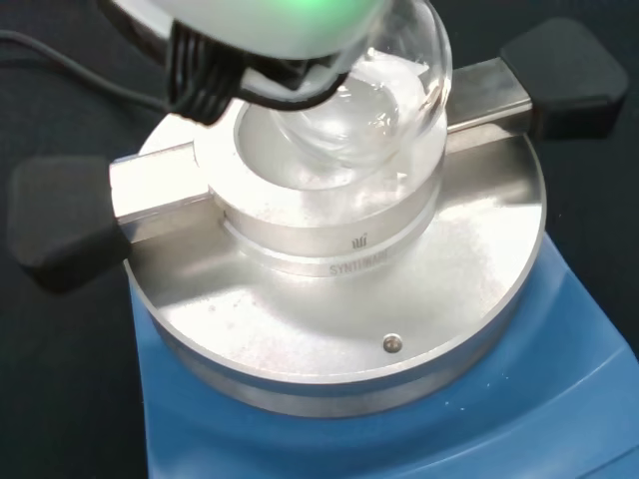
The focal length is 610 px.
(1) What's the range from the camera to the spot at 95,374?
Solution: Close to 0.252 m.
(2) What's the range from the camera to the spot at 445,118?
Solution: Close to 0.190 m.
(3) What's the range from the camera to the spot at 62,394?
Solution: Close to 0.249 m.
